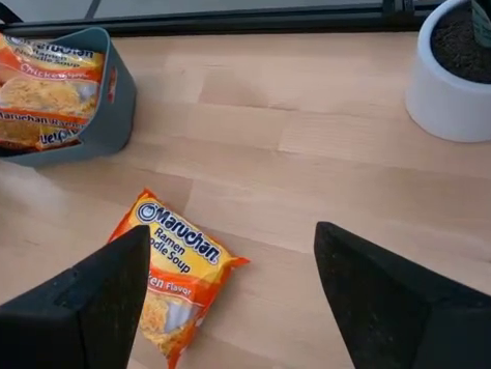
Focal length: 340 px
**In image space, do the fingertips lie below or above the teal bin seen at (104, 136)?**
below

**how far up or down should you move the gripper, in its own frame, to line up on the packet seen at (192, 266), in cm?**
down by 11.8 cm

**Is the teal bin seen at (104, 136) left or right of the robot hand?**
left

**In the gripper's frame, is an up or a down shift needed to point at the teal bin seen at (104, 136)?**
down

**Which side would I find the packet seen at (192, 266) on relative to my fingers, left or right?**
left

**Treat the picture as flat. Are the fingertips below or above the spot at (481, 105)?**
below

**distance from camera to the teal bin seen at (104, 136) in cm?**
about 37.8 cm

